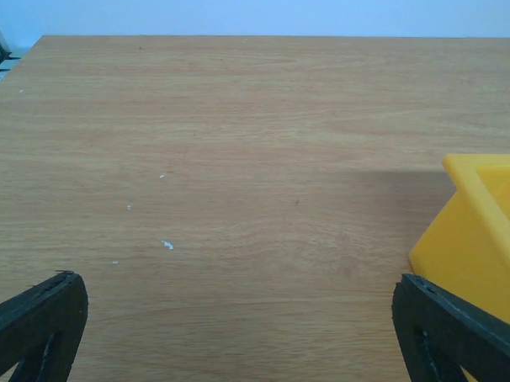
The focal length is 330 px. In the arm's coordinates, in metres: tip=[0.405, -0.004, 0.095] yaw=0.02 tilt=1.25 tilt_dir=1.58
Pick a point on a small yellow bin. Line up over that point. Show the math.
Small yellow bin: at (462, 253)
Where the gripper would land: (236, 378)
Error right in the picture ≈ 0.100 m
Error up in the picture ≈ 0.038 m
Picture right, in the arm's axes = (cos(yaw), sin(yaw)) = (cos(0.02), sin(0.02)) = (1.000, 0.020)
Picture up, in the arm's axes = (-sin(yaw), cos(yaw)) = (-0.020, 1.000)
Move = error right × picture right + error up × picture up = 0.100 × (1.000, 0.020) + 0.038 × (-0.020, 1.000) = (0.099, 0.040) m
New position = tip + move = (0.405, -0.004) + (0.099, 0.040) = (0.504, 0.036) m
Length of the move = √(0.099² + 0.040²) = 0.107 m
Already lined up (within 0.02 m)? 0.107 ≥ 0.02, so no
